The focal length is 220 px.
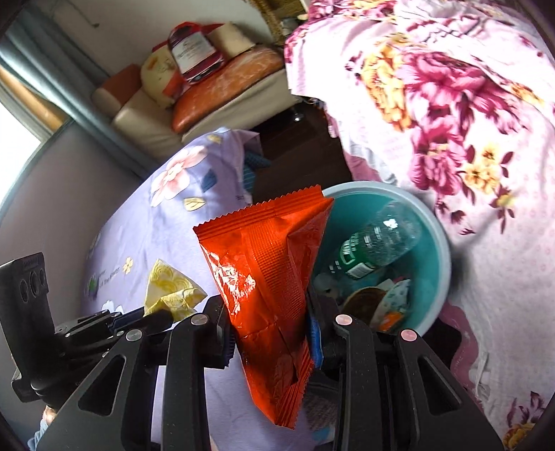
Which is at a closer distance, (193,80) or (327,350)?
(327,350)

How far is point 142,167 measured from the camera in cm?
97.6

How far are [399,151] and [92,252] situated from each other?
856mm

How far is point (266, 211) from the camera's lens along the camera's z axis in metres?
0.09

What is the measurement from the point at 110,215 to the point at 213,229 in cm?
102.7

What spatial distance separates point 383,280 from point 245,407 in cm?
34.2

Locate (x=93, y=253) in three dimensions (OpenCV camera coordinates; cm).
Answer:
(-58.4, 9.2, 51.2)

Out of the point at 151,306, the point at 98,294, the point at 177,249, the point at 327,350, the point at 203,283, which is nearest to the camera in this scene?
the point at 327,350

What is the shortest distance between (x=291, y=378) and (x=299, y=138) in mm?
1166

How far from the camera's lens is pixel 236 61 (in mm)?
947

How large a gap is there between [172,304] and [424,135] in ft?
0.99

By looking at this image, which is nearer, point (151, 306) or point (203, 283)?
point (151, 306)

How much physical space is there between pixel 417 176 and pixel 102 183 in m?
1.19

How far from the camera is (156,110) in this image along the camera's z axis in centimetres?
94.5

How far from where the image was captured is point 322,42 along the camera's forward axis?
320 mm

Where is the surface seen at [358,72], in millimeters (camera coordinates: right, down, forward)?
(126, -235, 260)

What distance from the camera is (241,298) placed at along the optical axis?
0.08 m

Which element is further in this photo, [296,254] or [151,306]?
[151,306]

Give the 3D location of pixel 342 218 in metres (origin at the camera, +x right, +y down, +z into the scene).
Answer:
(0.103, -0.010, 0.335)

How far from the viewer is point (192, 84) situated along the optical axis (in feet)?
3.35

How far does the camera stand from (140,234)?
39.1cm

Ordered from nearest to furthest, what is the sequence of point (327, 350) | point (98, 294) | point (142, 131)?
point (327, 350) → point (98, 294) → point (142, 131)

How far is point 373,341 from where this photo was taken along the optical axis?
0.07 metres
